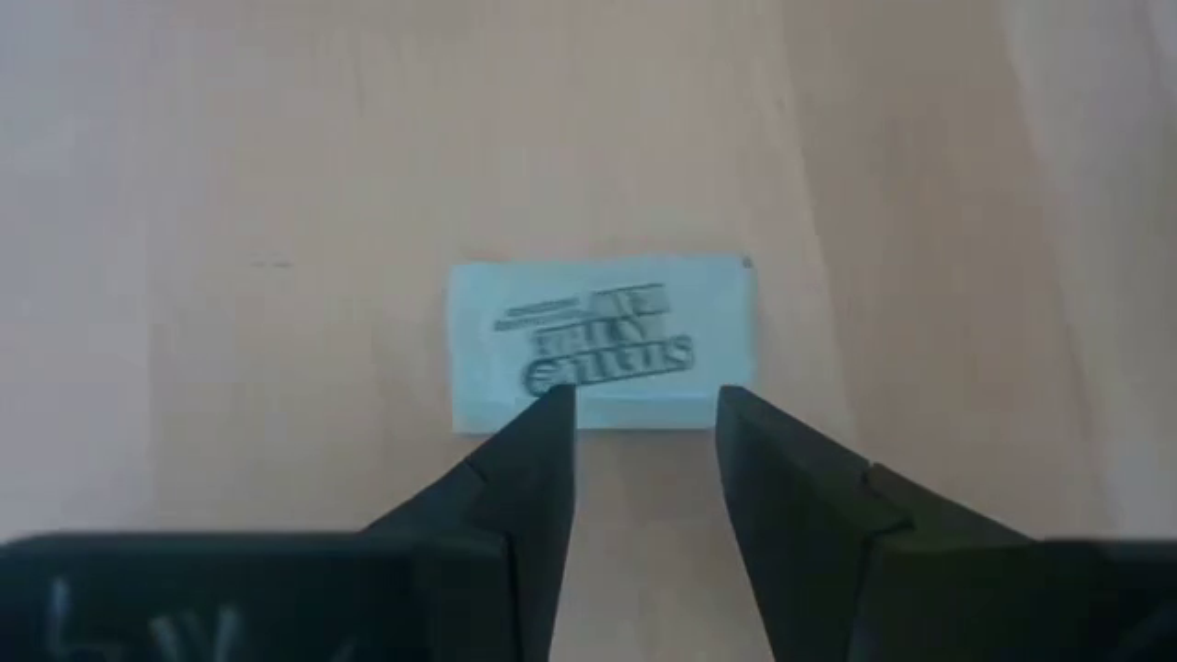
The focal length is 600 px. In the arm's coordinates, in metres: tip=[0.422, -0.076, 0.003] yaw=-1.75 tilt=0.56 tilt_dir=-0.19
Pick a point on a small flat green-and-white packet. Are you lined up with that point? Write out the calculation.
Small flat green-and-white packet: at (604, 344)
Going straight down, the gripper lands at: (641, 434)
Offset right in the picture ≈ -0.007 m
Offset up in the picture ≈ 0.018 m
Picture right, in the arm's axes = (cos(yaw), sin(yaw)) = (cos(-1.75), sin(-1.75)) = (-0.178, -0.984)
Picture up, in the arm's axes = (-sin(yaw), cos(yaw)) = (0.984, -0.178)
Move = offset right × picture right + offset up × picture up = -0.007 × (-0.178, -0.984) + 0.018 × (0.984, -0.178) = (0.019, 0.004) m
Goal = tip + move = (0.422, -0.076) + (0.019, 0.004) = (0.441, -0.072) m
Length of the move = √(0.019² + 0.004²) = 0.019 m
Lined up (within 0.02 m)? 0.019 < 0.02, so yes
